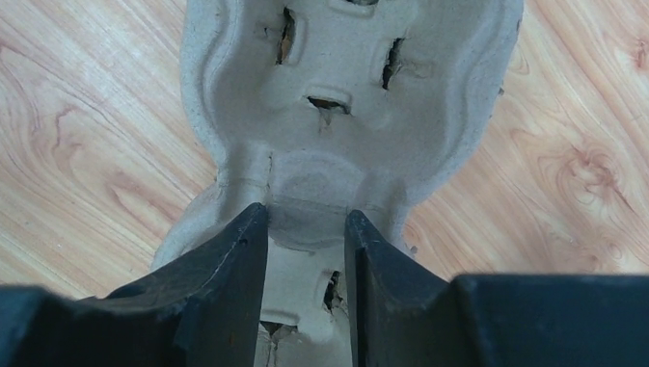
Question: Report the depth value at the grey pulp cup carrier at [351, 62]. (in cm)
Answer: 16.9 cm

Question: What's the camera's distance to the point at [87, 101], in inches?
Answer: 8.0 in

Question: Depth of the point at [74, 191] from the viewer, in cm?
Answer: 21.5 cm

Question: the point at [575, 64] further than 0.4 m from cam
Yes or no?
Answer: no

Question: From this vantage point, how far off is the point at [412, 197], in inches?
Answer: 5.7 in

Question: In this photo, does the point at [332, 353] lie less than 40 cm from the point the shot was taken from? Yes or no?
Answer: yes

